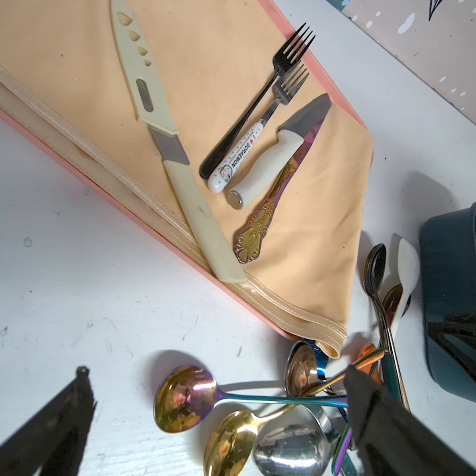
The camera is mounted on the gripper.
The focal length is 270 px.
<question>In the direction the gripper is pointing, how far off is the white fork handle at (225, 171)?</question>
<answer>15.5 centimetres</answer>
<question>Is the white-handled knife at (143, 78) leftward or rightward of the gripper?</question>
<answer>left</answer>
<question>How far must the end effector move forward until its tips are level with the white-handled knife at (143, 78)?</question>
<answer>16.9 centimetres</answer>
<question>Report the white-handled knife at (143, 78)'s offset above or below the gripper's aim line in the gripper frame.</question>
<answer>up 9.4 centimetres</answer>
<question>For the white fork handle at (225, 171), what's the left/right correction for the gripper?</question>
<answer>right 0.5 centimetres</answer>
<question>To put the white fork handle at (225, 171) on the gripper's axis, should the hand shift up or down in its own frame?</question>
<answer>up</answer>
